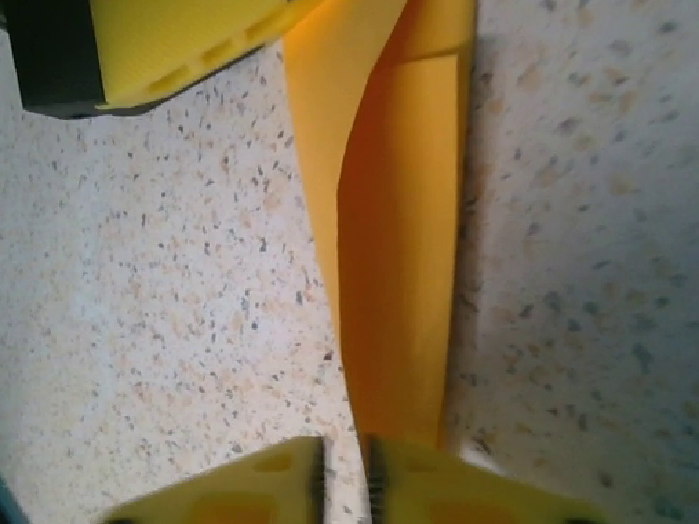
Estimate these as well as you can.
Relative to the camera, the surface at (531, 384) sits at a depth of 3.6 inches.
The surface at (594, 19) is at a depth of 3.2 inches.
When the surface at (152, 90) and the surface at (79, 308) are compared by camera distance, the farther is the surface at (79, 308).
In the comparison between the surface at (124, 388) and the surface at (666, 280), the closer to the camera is the surface at (666, 280).
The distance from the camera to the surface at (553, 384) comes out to 3.5 inches.
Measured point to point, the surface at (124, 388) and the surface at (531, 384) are 6.0 inches apart.
